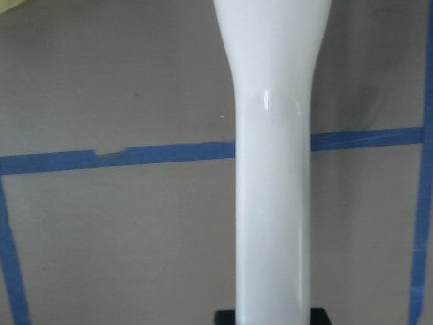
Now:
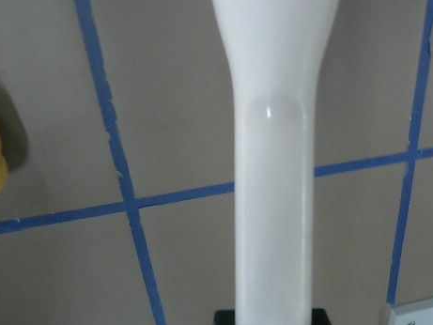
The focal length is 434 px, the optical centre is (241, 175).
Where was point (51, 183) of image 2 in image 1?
out of view
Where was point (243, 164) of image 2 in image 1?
moved
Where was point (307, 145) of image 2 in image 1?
moved
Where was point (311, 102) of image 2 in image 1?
moved
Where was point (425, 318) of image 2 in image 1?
out of view
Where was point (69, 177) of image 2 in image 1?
out of view
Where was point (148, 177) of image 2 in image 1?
out of view
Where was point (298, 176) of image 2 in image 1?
moved
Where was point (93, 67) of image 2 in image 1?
out of view
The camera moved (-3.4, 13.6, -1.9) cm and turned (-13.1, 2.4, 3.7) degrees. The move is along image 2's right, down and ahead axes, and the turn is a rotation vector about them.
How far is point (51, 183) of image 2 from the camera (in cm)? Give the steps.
Match in image 1: out of view, so can't triangulate
Depth ≈ 33.6 cm
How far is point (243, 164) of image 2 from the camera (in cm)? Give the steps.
Match in image 1: it moved, so can't triangulate
Depth ≈ 12.6 cm
